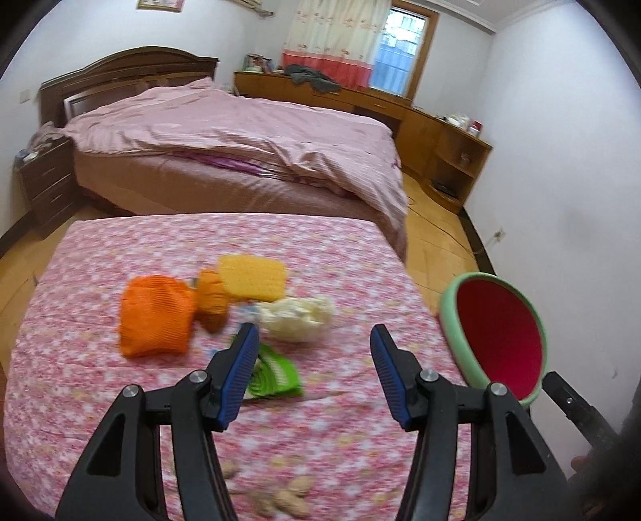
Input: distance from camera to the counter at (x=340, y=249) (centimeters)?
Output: 36.4 centimeters
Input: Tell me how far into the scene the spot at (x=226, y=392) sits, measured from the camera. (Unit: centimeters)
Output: 7.0 centimeters
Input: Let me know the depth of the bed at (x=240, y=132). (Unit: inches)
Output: 31.0 inches
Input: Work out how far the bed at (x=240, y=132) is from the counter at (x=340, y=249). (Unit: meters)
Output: 0.704 meters
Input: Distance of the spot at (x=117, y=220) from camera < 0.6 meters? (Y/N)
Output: Y
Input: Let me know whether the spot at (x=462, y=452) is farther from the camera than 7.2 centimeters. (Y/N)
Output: Y
